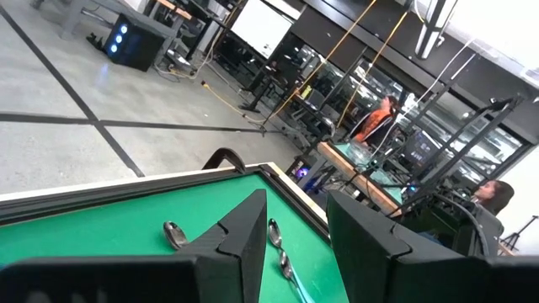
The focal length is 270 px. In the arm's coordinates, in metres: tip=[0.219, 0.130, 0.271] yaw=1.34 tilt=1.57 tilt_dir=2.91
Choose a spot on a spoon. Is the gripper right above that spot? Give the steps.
Spoon: at (174, 235)
Where the gripper would land: below the picture
Error right in the picture ~ -0.006 m
Error up in the picture ~ 0.257 m
Picture right, in the arm's axes = (cos(yaw), sin(yaw)) = (cos(1.34), sin(1.34)) = (0.229, 0.973)
Picture up, in the arm's axes = (-sin(yaw), cos(yaw)) = (-0.973, 0.229)
Move = error right * picture right + error up * picture up = -0.006 * (0.229, 0.973) + 0.257 * (-0.973, 0.229) = (-0.251, 0.053) m
Goal = tip + move = (0.219, 0.130) + (-0.251, 0.053) = (-0.032, 0.183) m
Length of the move = sqrt((-0.251)**2 + 0.053**2) = 0.257 m
Lined up (within 0.02 m)? 0.257 >= 0.02, so no
